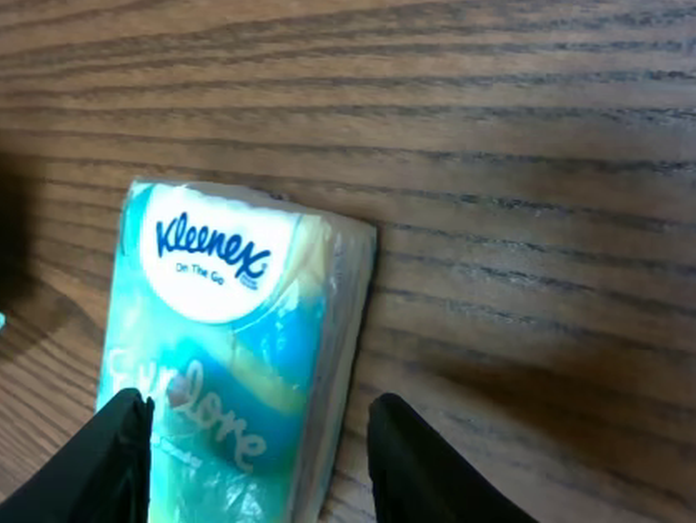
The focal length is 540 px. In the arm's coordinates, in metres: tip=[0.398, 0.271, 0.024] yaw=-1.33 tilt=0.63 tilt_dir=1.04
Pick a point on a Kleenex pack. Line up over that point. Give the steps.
Kleenex pack: pixel (232, 323)
Spot straight below the gripper: (288, 408)
Offset right in the image ≈ -0.012 m
Offset up in the image ≈ 0.015 m
Image right, in the arm's axes = (cos(yaw), sin(yaw)) = (cos(-1.33), sin(-1.33)) = (0.238, -0.971)
Image up, in the arm's axes = (-sin(yaw), cos(yaw)) = (0.971, 0.238)
Move = offset right × image right + offset up × image up = -0.012 × (0.238, -0.971) + 0.015 × (0.971, 0.238) = (0.012, 0.015) m
Goal = tip + move = (0.398, 0.271) + (0.012, 0.015) = (0.410, 0.286) m
Length of the move = √(0.012² + 0.015²) = 0.019 m
Lined up to begin with (within 0.02 m)? 0.019 < 0.02, so yes
